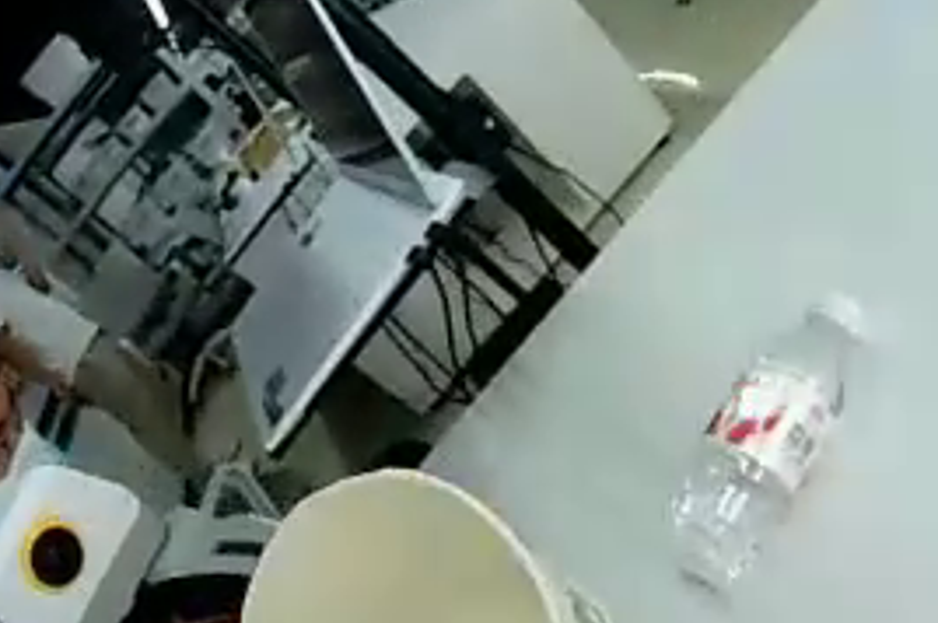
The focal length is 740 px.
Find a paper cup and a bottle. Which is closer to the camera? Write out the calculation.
Paper cup: pixel (393, 589), depth ≈ 15.5 cm
Bottle: pixel (768, 432), depth ≈ 36.7 cm
Comparison: 15.5 < 36.7
Answer: paper cup
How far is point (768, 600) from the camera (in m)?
0.361
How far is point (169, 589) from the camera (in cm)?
24.7
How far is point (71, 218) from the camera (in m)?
4.215
